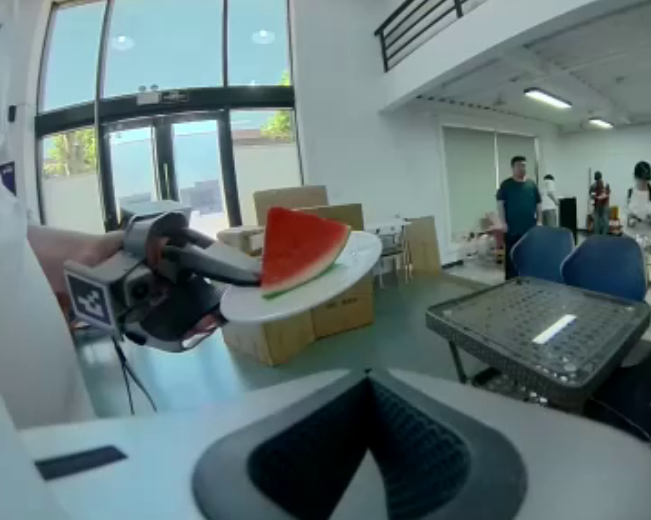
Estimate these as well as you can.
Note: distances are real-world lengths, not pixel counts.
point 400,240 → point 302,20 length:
347.4 centimetres.
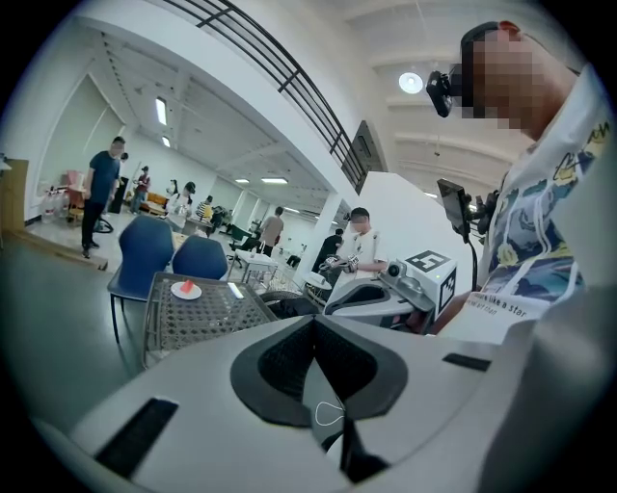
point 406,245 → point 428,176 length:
480.1 centimetres.
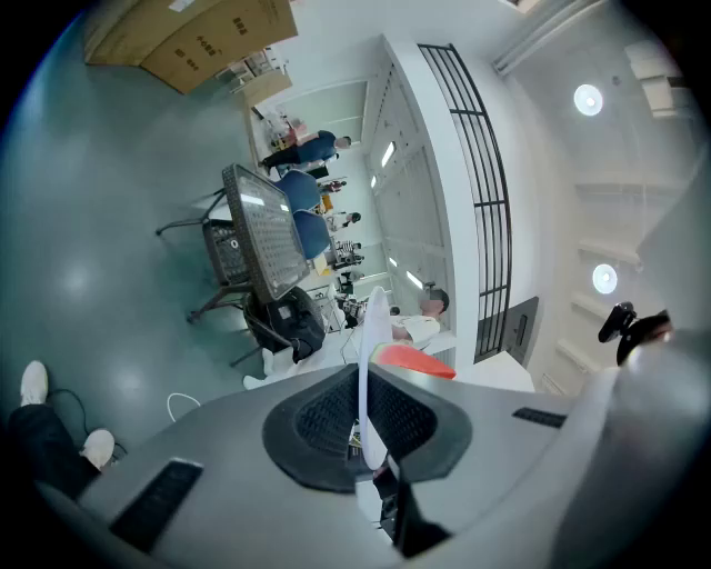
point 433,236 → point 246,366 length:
347.0 centimetres.
